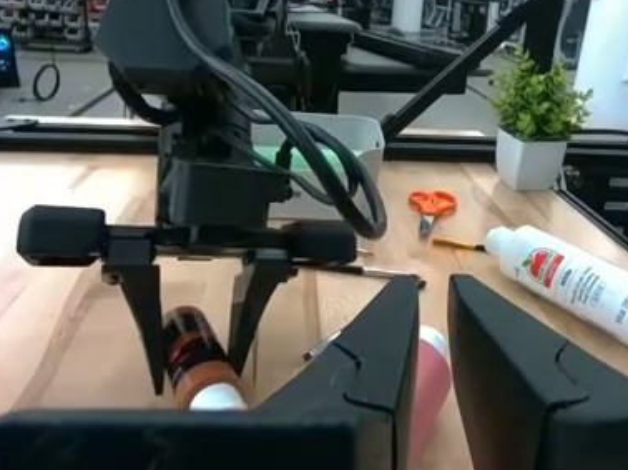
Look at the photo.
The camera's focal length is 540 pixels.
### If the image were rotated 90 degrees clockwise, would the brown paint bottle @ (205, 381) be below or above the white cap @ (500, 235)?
Above.

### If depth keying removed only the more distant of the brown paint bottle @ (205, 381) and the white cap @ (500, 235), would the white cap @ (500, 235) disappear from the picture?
Yes.

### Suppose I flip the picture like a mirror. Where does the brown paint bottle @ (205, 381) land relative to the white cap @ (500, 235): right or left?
Right.

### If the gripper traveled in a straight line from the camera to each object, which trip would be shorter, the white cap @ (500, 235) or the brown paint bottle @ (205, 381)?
The brown paint bottle.

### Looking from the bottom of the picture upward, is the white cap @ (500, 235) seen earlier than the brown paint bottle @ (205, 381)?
No.

